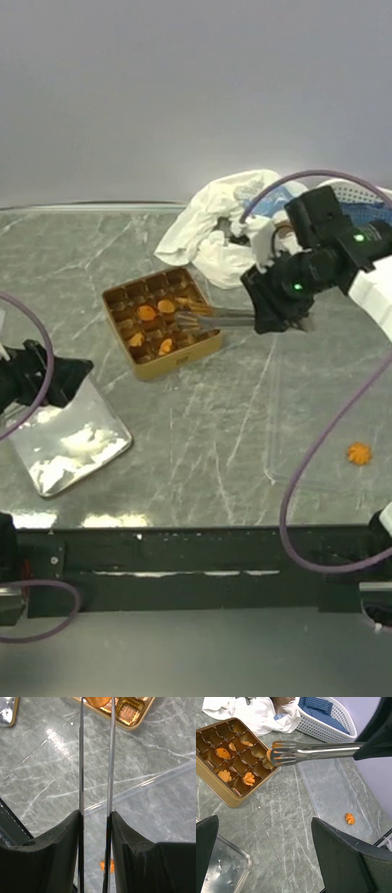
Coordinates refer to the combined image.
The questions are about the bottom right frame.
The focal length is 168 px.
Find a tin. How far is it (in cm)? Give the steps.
Position in the image: (203, 765)
Edge pixels: (199, 728), (258, 787)
Size in the image = sqrt((258 - 199)^2 + (787 - 728)^2) = 83 px
Physical size ≈ 18.4 cm
Depth = focal length * physical size / size in the image = 168 * 18.4 / 83 = 37.2 cm
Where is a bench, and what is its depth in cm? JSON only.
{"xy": [276, 816], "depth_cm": 44.7}
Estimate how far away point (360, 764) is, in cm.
79.2
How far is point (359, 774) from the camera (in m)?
0.773
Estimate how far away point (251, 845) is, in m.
0.382
